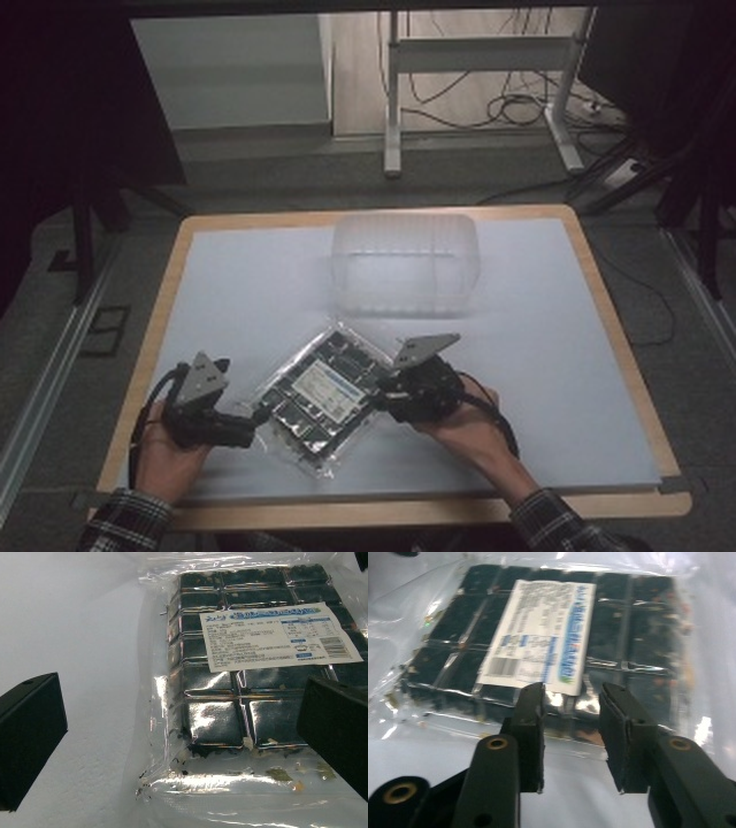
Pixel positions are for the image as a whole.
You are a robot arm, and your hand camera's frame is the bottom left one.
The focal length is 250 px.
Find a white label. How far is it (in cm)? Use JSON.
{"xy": [281, 635], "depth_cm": 16.5}
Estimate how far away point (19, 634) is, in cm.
22.0
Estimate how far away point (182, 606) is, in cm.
19.3
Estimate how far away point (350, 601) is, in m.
0.216
